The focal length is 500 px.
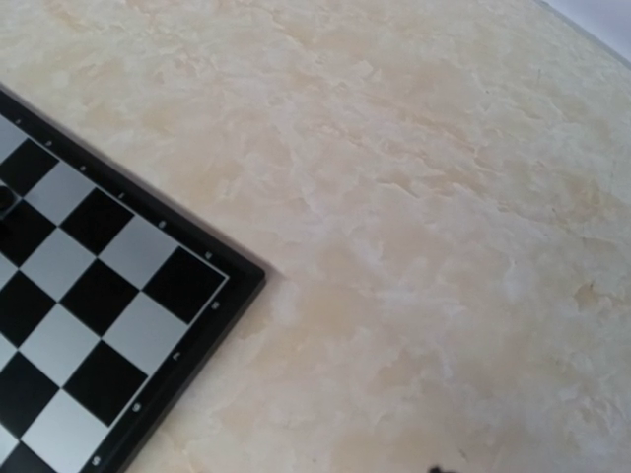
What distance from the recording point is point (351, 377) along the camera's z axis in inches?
10.17

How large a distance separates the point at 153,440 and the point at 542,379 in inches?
8.44

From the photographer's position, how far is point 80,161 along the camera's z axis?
281 mm

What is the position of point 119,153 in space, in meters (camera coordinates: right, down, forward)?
(-0.121, -0.053, 0.305)

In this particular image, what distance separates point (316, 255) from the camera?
287mm

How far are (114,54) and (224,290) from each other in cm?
20.7

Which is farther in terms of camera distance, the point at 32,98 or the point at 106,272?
the point at 32,98

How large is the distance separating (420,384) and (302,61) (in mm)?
236

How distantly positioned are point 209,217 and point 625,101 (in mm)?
353

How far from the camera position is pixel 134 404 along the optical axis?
226 millimetres

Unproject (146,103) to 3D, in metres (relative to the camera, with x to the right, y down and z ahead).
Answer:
(-0.111, -0.090, 0.324)

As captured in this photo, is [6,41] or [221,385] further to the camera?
[6,41]

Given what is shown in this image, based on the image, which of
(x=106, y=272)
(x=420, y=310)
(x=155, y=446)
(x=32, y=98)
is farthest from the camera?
(x=32, y=98)

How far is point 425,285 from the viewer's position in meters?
0.286

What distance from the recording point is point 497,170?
12.90 inches

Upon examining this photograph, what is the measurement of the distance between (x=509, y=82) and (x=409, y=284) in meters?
0.196

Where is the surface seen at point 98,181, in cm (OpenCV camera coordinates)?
(-12.2, -3.2, 27.6)

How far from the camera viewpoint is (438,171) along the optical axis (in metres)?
0.322

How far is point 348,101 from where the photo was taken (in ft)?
1.119

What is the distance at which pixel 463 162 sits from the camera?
1.076 ft

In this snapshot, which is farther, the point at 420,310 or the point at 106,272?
the point at 420,310

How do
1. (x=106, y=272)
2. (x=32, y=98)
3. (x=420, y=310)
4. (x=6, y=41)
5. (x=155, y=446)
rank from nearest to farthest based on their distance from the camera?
(x=155, y=446) < (x=106, y=272) < (x=420, y=310) < (x=32, y=98) < (x=6, y=41)

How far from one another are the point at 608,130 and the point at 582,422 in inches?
9.07
